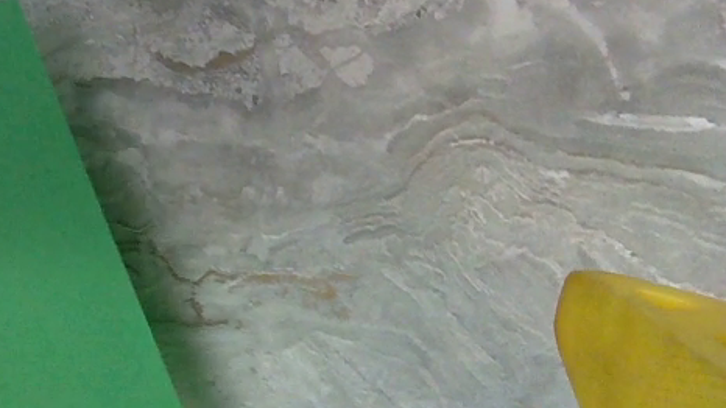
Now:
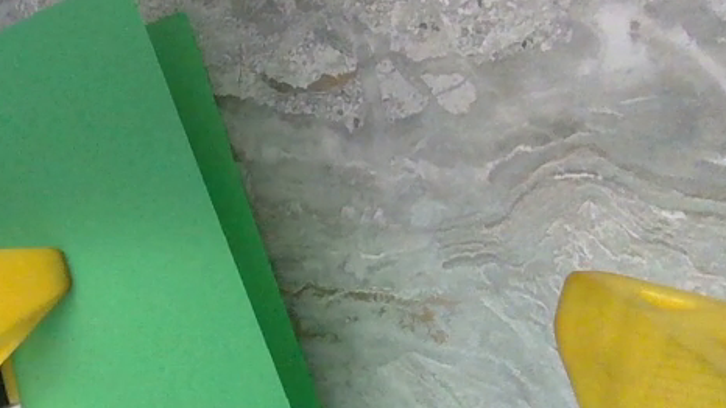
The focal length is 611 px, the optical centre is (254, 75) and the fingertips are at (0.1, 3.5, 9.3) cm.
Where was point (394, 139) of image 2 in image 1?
[294, 115]
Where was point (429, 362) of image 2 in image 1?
[333, 339]
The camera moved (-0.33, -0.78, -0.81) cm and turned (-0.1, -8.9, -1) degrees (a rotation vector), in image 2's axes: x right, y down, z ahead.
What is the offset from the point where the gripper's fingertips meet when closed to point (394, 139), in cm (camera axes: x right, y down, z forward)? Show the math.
In image 1: (294, 115)
Lens distortion: small
Without the rotation = (294, 115) rotated by (0.1, 8.9, 1) degrees = (390, 116)
Disparity in y = 116 - 139 = -23 px
Pixels from centre = 116 - 75 = 41 px
Depth = (focal length · move down - pixels from centre · move ahead) / disparity = (611 · (-0.78) - 41 · (-0.81)) / (-23) = (-476.58 - (-33.21)) / (-23) = -443.37 / (-23) = 19.3 cm
Right of the camera = (x - centre x) · depth / focal length = (394 - 254) · 19.3 / 611 = 4.4 cm
Down from the camera = (y - centre y) · depth / focal length = (139 - 75) · 19.3 / 611 = 2.0 cm
From the fingertips = (right, down, depth) - fingertips = (4.4, 2.0, 19.3) - (0.1, 3.5, 9.3) = (4.3, -1.5, 10.0) cm
Between the fingers? no
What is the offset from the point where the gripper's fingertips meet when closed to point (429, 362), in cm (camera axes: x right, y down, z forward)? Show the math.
In image 1: (333, 339)
Lens distortion: small
Without the rotation = (333, 339) rotated by (0.1, 8.9, 1) degrees = (427, 349)
Disparity in y = 349 - 362 = -13 px
Pixels from centre = 349 - 75 = 274 px
Depth = (focal length · move down - pixels from centre · move ahead) / disparity = (611 · (-0.78) - 274 · (-0.81)) / (-13) = (-476.58 - (-221.94)) / (-13) = -254.64 / (-13) = 19.6 cm
Right of the camera = (x - centre x) · depth / focal length = (429 - 254) · 19.6 / 611 = 5.6 cm
Down from the camera = (y - centre y) · depth / focal length = (362 - 75) · 19.6 / 611 = 9.2 cm
From the fingertips = (right, down, depth) - fingertips = (5.6, 9.2, 19.6) - (0.1, 3.5, 9.3) = (5.5, 5.7, 10.3) cm
Between the fingers? no
